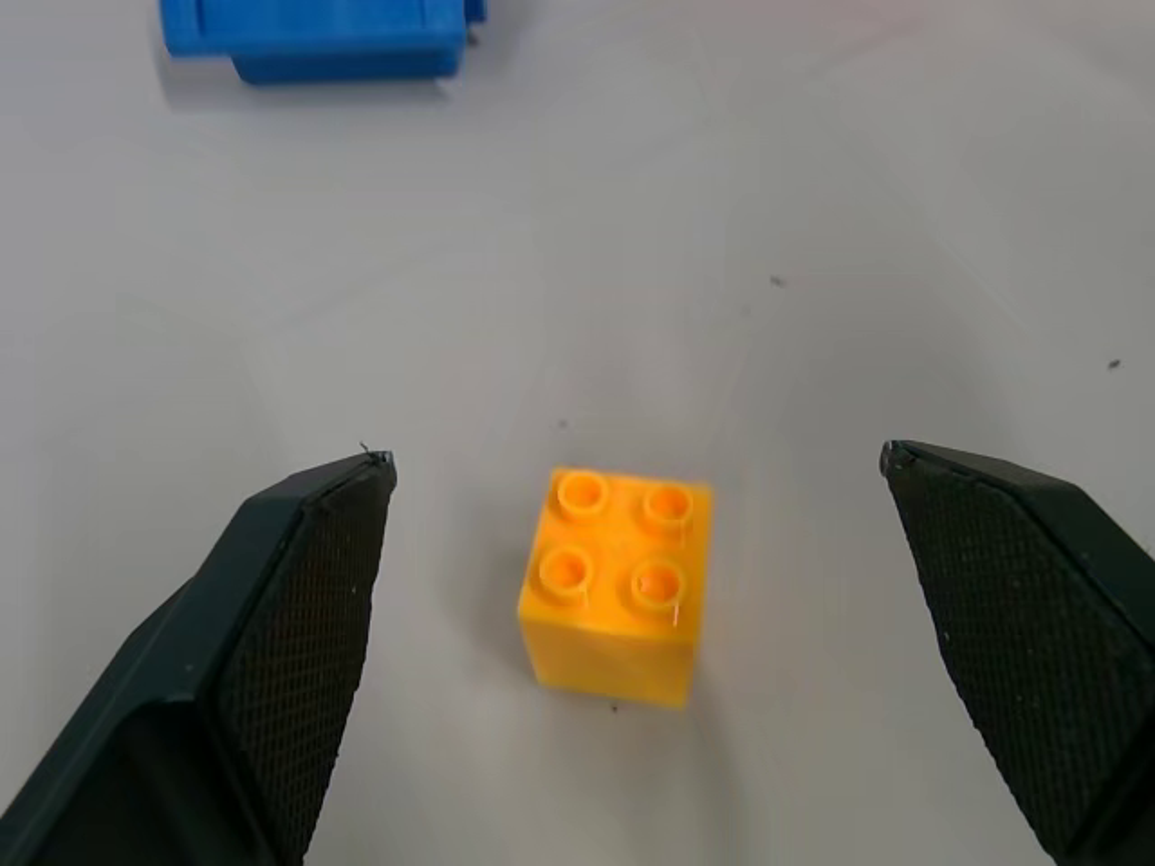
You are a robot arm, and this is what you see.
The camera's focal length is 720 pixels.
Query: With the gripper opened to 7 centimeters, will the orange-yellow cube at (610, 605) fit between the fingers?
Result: Yep
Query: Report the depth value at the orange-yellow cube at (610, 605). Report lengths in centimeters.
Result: 12.5 centimeters
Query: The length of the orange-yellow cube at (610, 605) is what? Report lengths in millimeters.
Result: 45 millimeters
